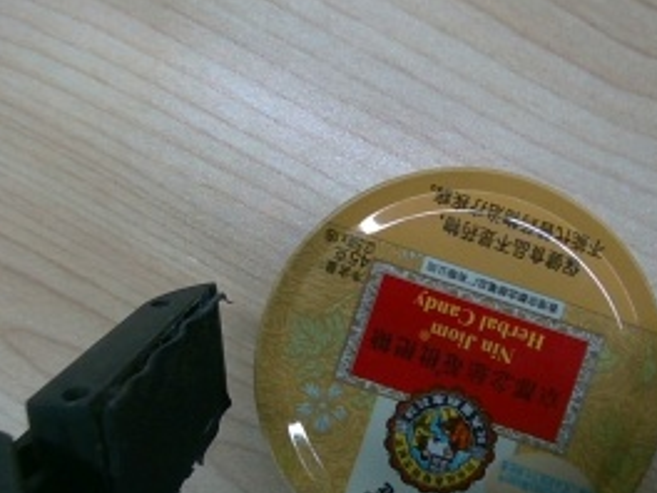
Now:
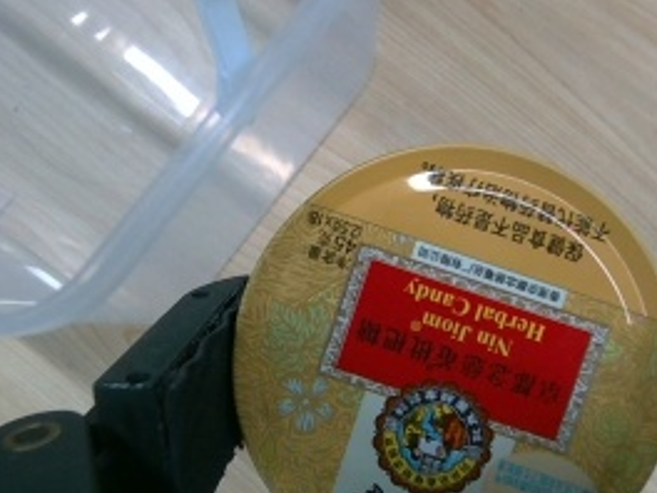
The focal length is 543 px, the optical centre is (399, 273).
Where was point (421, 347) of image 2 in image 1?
moved
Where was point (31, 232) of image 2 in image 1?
out of view
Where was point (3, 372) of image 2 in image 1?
out of view
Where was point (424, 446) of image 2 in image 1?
moved
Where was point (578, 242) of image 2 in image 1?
moved
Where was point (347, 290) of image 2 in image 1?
moved
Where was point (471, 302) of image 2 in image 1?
moved
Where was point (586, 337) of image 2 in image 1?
moved
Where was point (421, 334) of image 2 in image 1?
moved
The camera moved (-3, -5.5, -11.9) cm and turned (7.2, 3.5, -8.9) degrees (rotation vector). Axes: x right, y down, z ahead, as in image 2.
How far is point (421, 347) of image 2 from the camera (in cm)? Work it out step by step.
In image 1: it moved, so can't triangulate
Estimated depth ~ 7.8 cm
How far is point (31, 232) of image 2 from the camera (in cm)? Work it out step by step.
In image 1: out of view, so can't triangulate
Estimated depth ~ 23.4 cm
